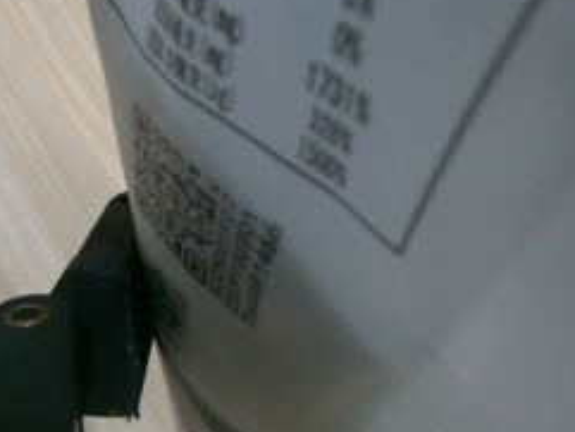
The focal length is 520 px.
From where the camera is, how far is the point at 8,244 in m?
0.17

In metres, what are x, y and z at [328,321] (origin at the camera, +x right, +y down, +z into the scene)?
(0.004, 0.012, 0.061)

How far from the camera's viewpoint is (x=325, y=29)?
0.04 m

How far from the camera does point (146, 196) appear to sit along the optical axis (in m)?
0.07

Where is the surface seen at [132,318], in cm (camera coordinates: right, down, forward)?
(-2.5, 1.7, 8.2)

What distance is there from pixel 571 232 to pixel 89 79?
0.23 meters

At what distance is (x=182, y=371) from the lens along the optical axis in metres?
0.09

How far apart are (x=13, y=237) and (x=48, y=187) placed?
28 millimetres

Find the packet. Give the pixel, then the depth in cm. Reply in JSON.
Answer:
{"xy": [437, 146], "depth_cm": 4.5}

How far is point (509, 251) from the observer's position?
0.153ft

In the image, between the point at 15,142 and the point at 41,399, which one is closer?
the point at 41,399

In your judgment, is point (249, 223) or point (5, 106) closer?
point (249, 223)

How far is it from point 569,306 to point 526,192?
1.1 centimetres

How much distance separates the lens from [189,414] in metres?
0.10

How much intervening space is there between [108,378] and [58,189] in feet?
0.42

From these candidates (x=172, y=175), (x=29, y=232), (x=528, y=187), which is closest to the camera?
(x=528, y=187)

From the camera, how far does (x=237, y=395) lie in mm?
80

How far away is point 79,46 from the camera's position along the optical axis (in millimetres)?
240
